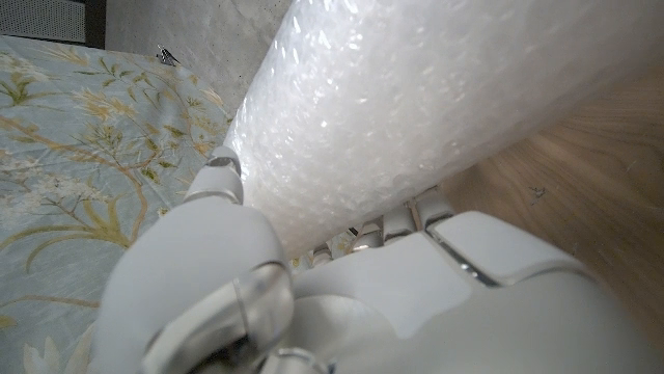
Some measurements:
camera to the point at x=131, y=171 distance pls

44.4 cm

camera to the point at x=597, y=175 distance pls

22.3 cm

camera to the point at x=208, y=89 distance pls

83.6 cm

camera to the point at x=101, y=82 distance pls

53.9 cm

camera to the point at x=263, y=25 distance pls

84.0 cm

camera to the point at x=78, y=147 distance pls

40.4 cm

